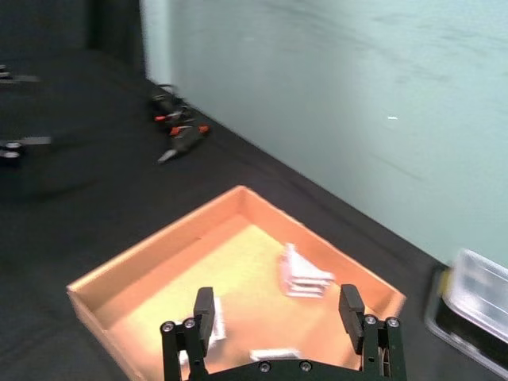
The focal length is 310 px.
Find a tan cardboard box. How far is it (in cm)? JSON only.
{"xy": [226, 245], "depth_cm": 34.0}
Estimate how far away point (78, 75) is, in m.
0.587
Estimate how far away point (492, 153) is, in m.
0.526
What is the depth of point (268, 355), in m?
0.214
